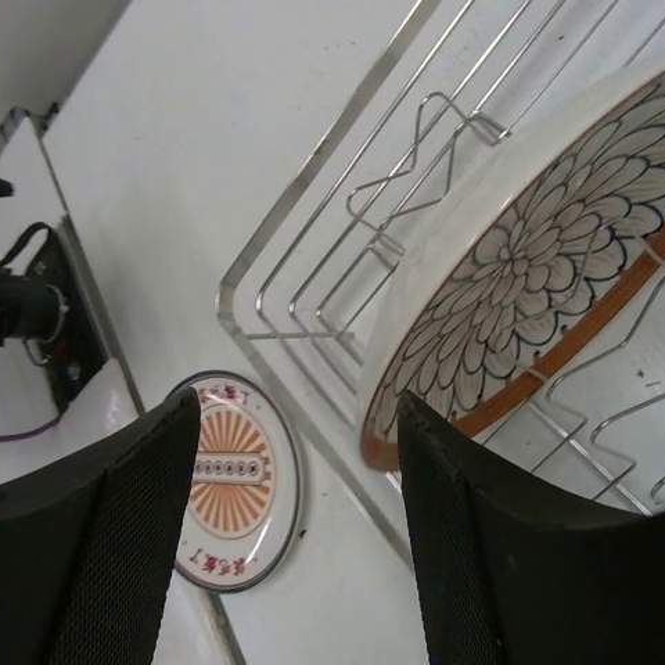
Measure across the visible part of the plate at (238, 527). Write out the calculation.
True span ~ 17.0 cm
Edges: (238, 376), (238, 590)
Apparent span = 590 - 376 = 214 px
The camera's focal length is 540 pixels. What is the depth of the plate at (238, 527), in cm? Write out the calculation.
Depth = focal length * true span / apparent span = 540 * 17.0 / 214 = 42.9 cm
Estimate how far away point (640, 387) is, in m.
0.30
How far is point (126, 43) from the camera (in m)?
0.61
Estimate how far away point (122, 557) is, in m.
0.09
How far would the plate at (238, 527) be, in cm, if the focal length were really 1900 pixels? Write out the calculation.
Depth = focal length * true span / apparent span = 1900 * 17.0 / 214 = 150.9 cm
